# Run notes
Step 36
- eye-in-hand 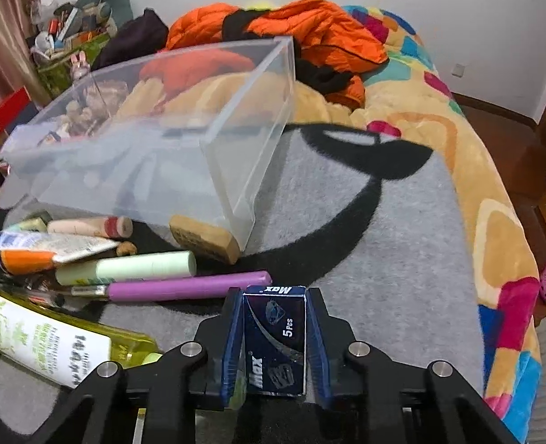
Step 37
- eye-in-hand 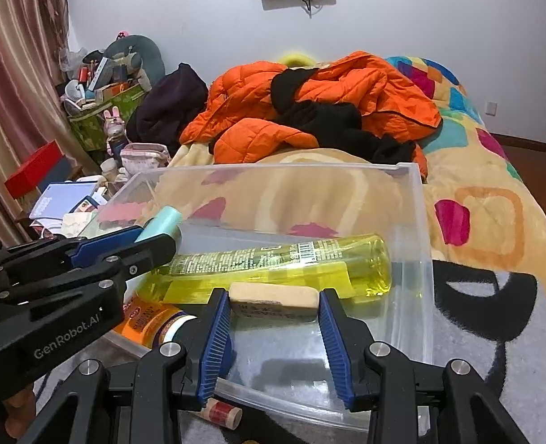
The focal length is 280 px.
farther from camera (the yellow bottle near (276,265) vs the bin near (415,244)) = The yellow bottle
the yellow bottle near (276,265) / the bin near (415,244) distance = 85 millimeters
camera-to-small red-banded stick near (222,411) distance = 133 millimeters
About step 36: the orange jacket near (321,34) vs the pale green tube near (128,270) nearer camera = The pale green tube
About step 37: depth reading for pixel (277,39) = 1391 millimeters
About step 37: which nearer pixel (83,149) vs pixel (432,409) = Pixel (432,409)
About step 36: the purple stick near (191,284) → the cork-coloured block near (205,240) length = 24 millimeters
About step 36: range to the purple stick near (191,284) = 140 millimeters
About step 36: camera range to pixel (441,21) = 1130 millimeters
